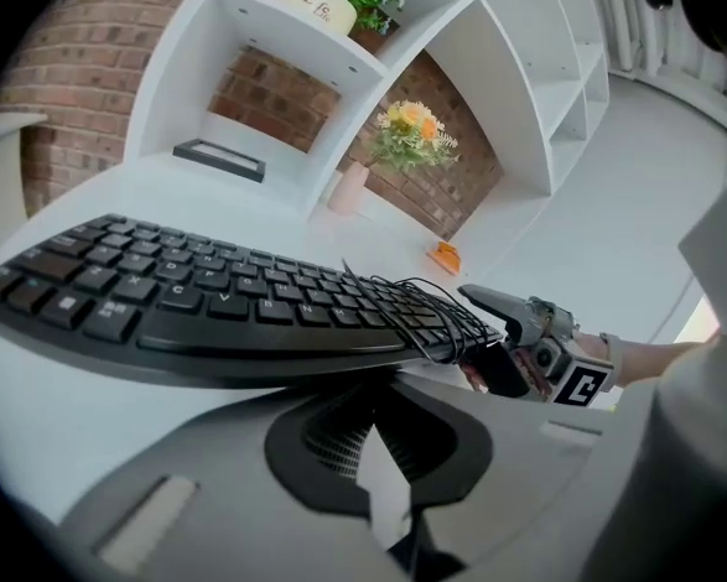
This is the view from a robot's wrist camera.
The spot at <529, 330> — depth?
In this image, the depth of the spot at <529, 330> is roughly 16.0 centimeters.

Give the depth of the spot at <391, 264> relative to the camera.
The range from the camera to the spot at <391, 264> is 38.9 centimeters.

Range to the spot at <264, 318>?
The camera is separated from the spot at <264, 318> by 7.9 centimeters.

I need to know which of the spot at <390, 198> and the spot at <252, 332> is farther from the camera.
Between the spot at <390, 198> and the spot at <252, 332>, the one lying at greater depth is the spot at <390, 198>.

How far from the camera would you say the spot at <232, 326> is?
The camera sees the spot at <232, 326> at a depth of 6.7 centimeters.

